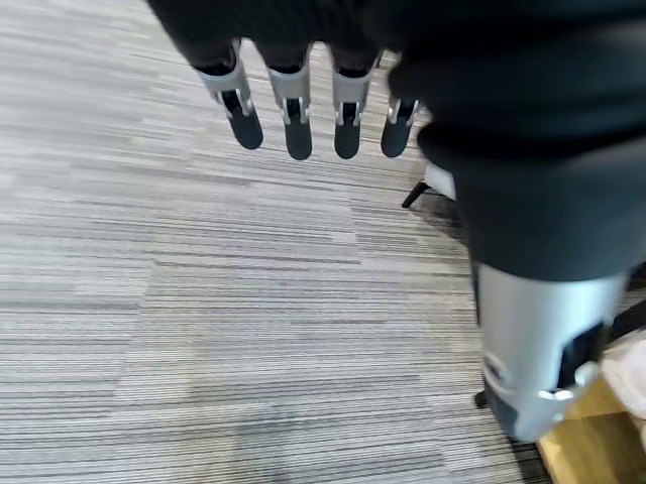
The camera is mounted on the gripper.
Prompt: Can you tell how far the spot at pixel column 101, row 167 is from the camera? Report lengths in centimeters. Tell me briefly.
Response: Maybe 85.9 centimeters.

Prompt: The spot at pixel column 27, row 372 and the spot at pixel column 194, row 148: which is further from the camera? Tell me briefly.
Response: The spot at pixel column 194, row 148 is the more distant one.

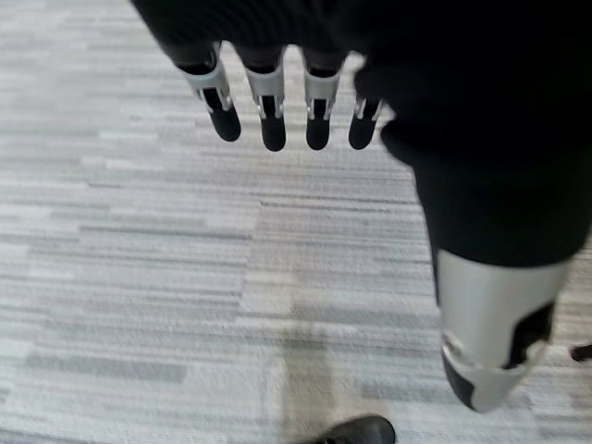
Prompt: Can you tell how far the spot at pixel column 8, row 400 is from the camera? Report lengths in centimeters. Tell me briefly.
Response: Maybe 53.5 centimeters.

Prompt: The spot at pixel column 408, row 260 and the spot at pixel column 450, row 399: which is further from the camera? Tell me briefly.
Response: The spot at pixel column 408, row 260 is the more distant one.

